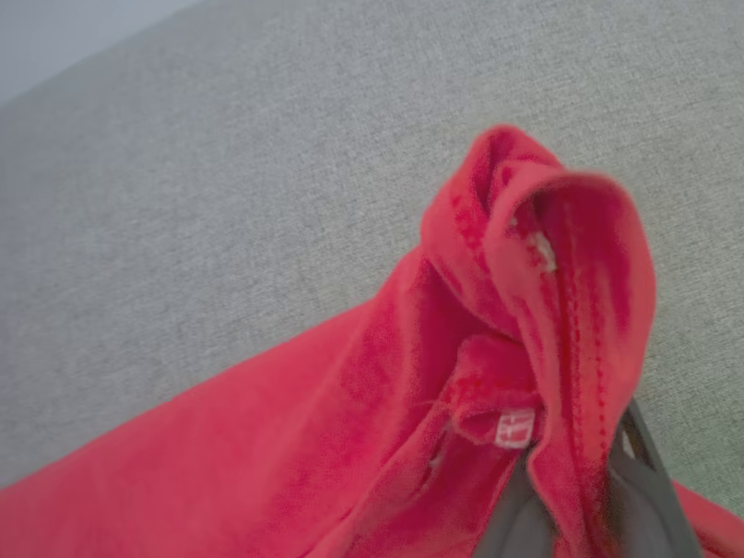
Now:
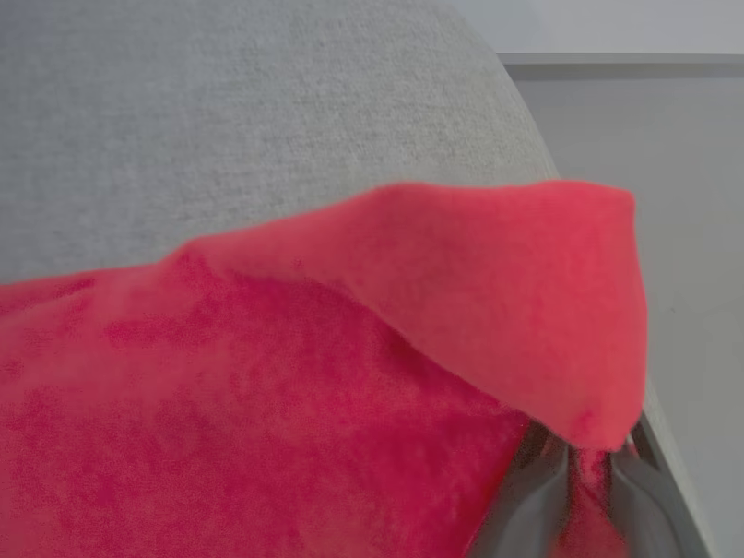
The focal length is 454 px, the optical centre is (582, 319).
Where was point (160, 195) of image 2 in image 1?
[459, 70]
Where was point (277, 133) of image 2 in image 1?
[529, 11]
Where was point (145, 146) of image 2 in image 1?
[441, 39]
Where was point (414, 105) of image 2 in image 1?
out of view
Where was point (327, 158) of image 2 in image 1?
[570, 22]
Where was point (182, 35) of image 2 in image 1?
out of view
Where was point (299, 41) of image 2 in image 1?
out of view
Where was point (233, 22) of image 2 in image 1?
out of view
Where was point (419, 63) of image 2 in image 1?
out of view
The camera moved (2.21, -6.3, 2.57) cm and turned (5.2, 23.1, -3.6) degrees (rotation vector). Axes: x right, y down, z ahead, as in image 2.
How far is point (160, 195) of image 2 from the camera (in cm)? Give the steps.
In image 1: (459, 70)
Lens distortion: too large to triangulate
Depth by eye ~ 16.6 cm
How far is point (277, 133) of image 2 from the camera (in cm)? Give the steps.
In image 1: (529, 11)
Lens distortion: small
Corrected for the turn = (529, 11) rotated by (-5.2, -23.1, 3.6) degrees = (354, 25)
Parallax in y = 25 - 133 = -108 px
Pixels from centre = 25 - 319 = -294 px
Depth = (focal length * move down - pixels from centre * move ahead) / parallax = (454 * (-6.3) - (-294) * 2.57) / (-108) = (-2860.2 - (-755.58)) / (-108) = -2104.62 / (-108) = 19.5 cm
